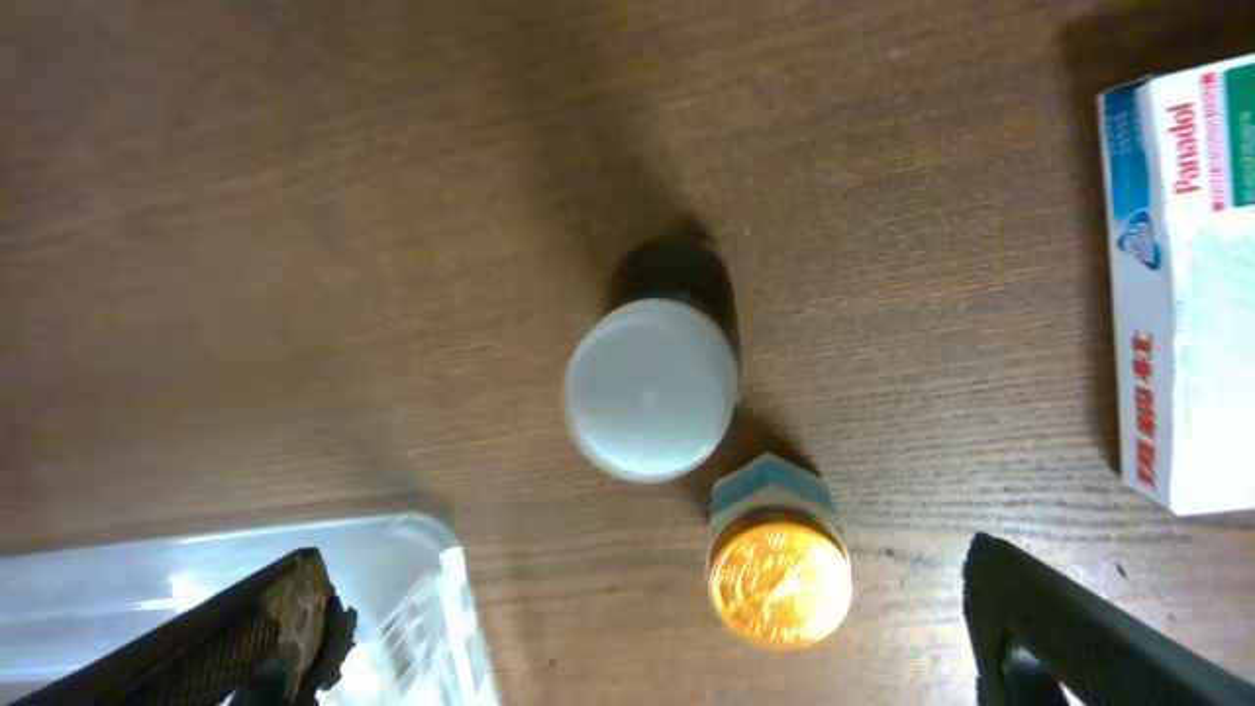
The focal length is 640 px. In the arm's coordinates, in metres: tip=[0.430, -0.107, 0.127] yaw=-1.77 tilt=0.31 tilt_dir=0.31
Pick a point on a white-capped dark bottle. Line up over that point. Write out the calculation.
White-capped dark bottle: pixel (653, 385)
Going straight down, the gripper lands at: (681, 389)
Gap right in the picture ≈ 0.003 m
Gap up in the picture ≈ 0.026 m
Picture right, in the arm's axes = (cos(yaw), sin(yaw)) = (cos(-1.77), sin(-1.77)) = (-0.198, -0.980)
Picture up, in the arm's axes = (-sin(yaw), cos(yaw)) = (0.980, -0.198)
Move = gap right × picture right + gap up × picture up = 0.003 × (-0.198, -0.980) + 0.026 × (0.980, -0.198) = (0.025, -0.008) m
New position = tip + move = (0.430, -0.107) + (0.025, -0.008) = (0.455, -0.115) m
Length of the move = √(0.025² + (-0.008)²) = 0.026 m
Lined up before the move (within 0.02 m)? 0.026 ≥ 0.02, so no
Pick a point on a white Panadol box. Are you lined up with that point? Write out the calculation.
White Panadol box: pixel (1183, 275)
Going straight down, the gripper lands at: (681, 389)
Gap right in the picture ≈ 0.136 m
Gap up in the picture ≈ 0.044 m
Picture right, in the arm's axes = (cos(yaw), sin(yaw)) = (cos(-1.77), sin(-1.77)) = (-0.198, -0.980)
Picture up, in the arm's axes = (-sin(yaw), cos(yaw)) = (0.980, -0.198)
Move = gap right × picture right + gap up × picture up = 0.136 × (-0.198, -0.980) + 0.044 × (0.980, -0.198) = (0.016, -0.142) m
New position = tip + move = (0.430, -0.107) + (0.016, -0.142) = (0.446, -0.249) m
Length of the move = √(0.016² + (-0.142)²) = 0.143 m
Lined up (within 0.02 m)? 0.143 ≥ 0.02, so no
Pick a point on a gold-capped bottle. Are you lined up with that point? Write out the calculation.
Gold-capped bottle: pixel (779, 569)
Going straight down, the gripper lands at: (681, 389)
Gap right in the picture ≈ 0.031 m
Gap up in the picture ≈ -0.039 m
Picture right, in the arm's axes = (cos(yaw), sin(yaw)) = (cos(-1.77), sin(-1.77)) = (-0.198, -0.980)
Picture up, in the arm's axes = (-sin(yaw), cos(yaw)) = (0.980, -0.198)
Move = gap right × picture right + gap up × picture up = 0.031 × (-0.198, -0.980) + (-0.039) × (0.980, -0.198) = (-0.044, -0.023) m
New position = tip + move = (0.430, -0.107) + (-0.044, -0.023) = (0.386, -0.130) m
Length of the move = √((-0.044)² + (-0.023)²) = 0.050 m
Lined up (within 0.02 m)? 0.050 ≥ 0.02, so no
